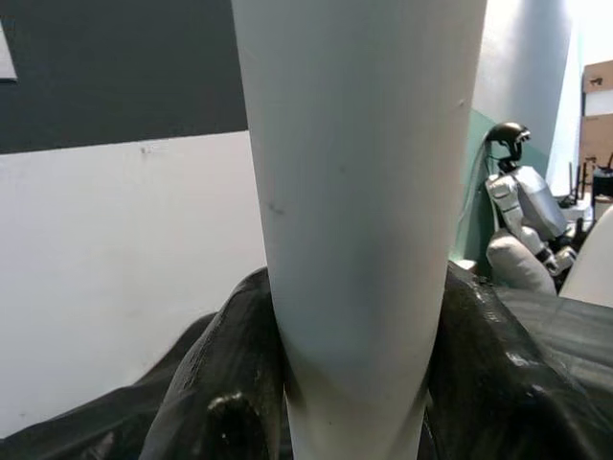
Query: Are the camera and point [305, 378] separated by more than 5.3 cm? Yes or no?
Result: yes
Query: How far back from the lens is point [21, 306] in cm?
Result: Estimated at 45.0 cm.
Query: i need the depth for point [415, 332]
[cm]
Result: Around 6.4 cm.
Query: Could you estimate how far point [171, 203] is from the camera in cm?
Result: 58.5 cm, roughly.
